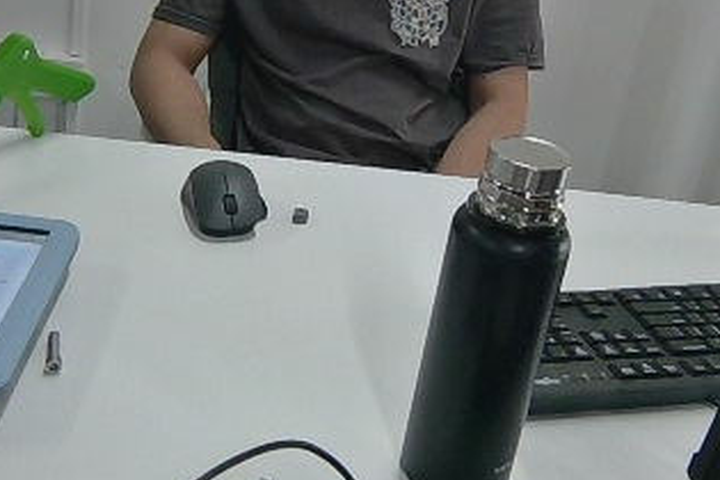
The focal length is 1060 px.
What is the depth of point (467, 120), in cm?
143.7
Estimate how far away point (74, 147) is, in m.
1.015
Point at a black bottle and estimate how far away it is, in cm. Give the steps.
Position in the image: (483, 321)
Edges: (433, 305), (546, 333)
Size in the image = √((546 - 433)² + (333 - 305)²) = 116 px
Actual size ≈ 6.7 cm
Distance = focal length × actual size / size in the image = 1060 × 6.7 / 116 = 61.2 cm
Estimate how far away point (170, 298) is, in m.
0.809
